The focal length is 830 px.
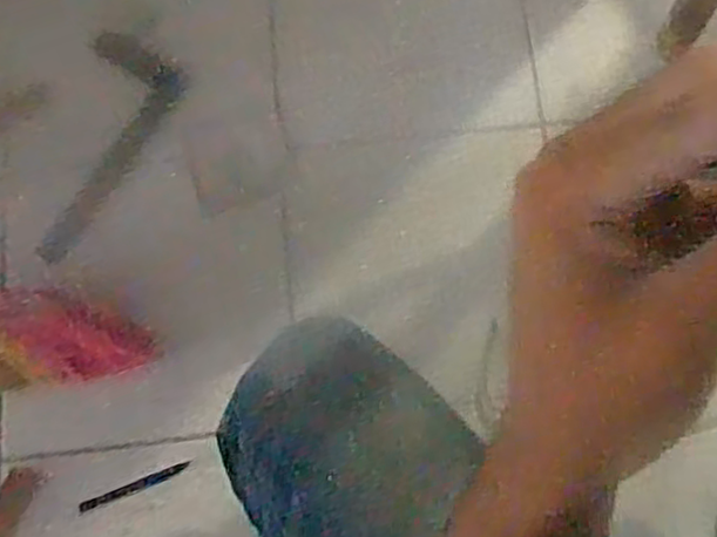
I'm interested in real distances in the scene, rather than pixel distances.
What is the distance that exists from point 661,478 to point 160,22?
2.241 feet

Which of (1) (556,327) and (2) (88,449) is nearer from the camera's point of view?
(1) (556,327)

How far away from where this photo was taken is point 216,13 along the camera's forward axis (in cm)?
90.1

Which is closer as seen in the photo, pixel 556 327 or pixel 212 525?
pixel 556 327

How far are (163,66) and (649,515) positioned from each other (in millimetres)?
668

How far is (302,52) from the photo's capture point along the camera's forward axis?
92.5cm

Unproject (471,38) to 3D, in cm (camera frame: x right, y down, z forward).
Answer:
(12.8, -26.3, 92.2)

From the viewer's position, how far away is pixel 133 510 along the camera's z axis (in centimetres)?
88.3

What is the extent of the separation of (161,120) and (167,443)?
337 millimetres

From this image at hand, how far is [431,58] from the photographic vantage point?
0.926m

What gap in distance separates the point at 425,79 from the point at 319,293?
26.8cm

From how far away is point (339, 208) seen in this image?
3.017 ft

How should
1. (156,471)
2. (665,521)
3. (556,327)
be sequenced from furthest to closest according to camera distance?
(156,471)
(665,521)
(556,327)

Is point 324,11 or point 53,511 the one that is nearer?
point 53,511

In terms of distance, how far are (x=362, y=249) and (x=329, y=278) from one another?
4.8cm

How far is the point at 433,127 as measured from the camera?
0.931 m

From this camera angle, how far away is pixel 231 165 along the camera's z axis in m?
0.909

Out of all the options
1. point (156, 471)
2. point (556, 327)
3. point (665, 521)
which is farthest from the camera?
point (156, 471)

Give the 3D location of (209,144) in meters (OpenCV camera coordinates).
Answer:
(-0.157, -0.134, 0.907)

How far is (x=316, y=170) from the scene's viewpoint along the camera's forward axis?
91.7 cm

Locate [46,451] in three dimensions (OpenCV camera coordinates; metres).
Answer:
(-0.283, 0.166, 0.820)

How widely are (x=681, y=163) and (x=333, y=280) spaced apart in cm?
73.5

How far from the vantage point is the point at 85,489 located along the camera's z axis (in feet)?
2.779
